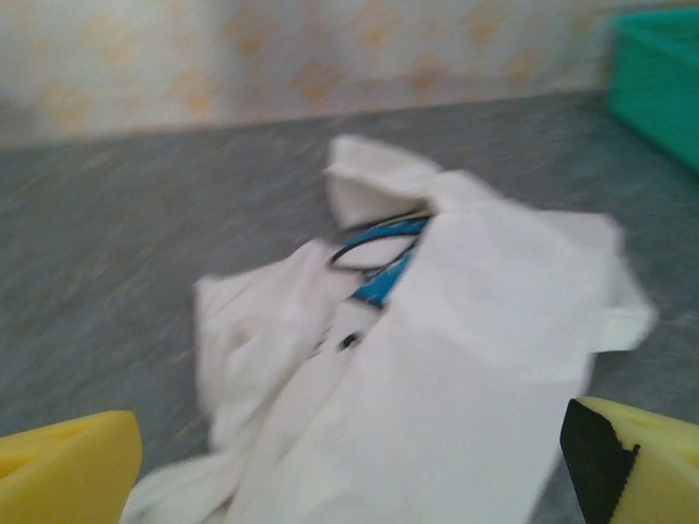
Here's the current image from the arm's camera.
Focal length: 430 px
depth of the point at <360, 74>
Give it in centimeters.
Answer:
Roughly 53.1 centimeters.
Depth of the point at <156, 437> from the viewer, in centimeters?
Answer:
Roughly 26.1 centimeters.
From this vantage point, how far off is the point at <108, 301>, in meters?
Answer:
Roughly 0.330 meters.
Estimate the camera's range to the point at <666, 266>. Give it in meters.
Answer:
Roughly 0.374 meters.
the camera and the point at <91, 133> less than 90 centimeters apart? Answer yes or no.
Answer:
Yes.
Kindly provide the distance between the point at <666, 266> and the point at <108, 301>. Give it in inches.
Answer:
Roughly 18.5 inches.
